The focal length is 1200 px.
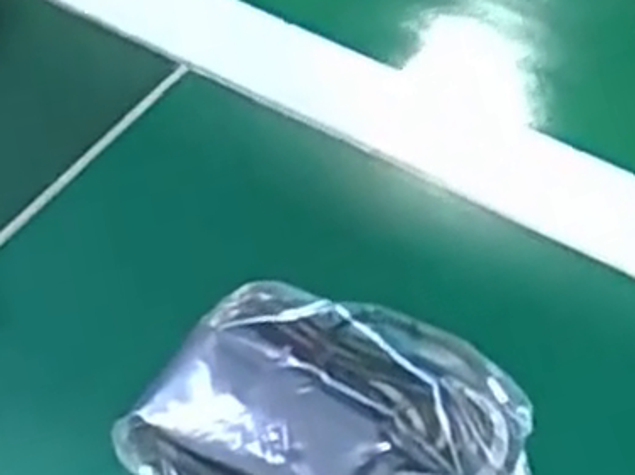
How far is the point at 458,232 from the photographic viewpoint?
47.8 cm

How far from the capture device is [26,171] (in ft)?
1.57

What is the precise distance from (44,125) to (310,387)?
190 millimetres

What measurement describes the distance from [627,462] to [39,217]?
0.765ft

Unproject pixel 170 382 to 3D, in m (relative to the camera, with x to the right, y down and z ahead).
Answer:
(-0.047, 0.046, 0.383)

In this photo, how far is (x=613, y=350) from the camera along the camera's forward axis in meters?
0.44

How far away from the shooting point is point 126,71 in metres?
0.52

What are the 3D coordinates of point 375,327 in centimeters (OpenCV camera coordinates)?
(1.8, 2.8, 38.4)

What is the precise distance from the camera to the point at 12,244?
0.46 metres

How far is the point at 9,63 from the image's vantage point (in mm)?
527

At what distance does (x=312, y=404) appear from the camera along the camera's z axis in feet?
1.23

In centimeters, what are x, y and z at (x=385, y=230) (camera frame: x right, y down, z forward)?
(2.7, -0.3, 48.6)

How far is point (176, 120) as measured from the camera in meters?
0.50

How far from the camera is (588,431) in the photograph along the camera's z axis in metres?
0.42

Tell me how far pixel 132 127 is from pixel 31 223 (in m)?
0.06

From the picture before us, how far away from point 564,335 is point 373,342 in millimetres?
101
